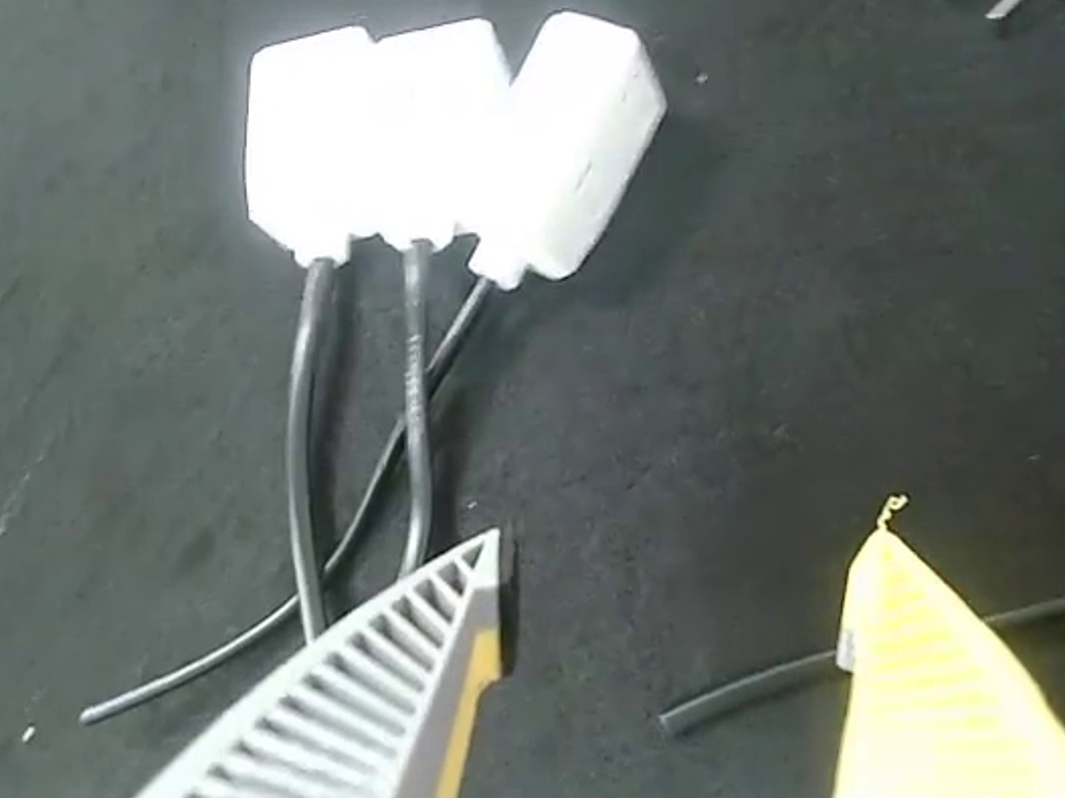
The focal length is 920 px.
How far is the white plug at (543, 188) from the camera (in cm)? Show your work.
Actual span ~ 5.7 cm
Opposite edges: (497, 282), (623, 29)
Span in the image = sqrt((623 - 497)**2 + (282 - 29)**2) = 283 px
Distance = focal length * actual span / span in the image = 920 * 5.7 / 283 = 18.5 cm
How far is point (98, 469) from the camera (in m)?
0.221
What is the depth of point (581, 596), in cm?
18.4
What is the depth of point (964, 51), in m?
0.199
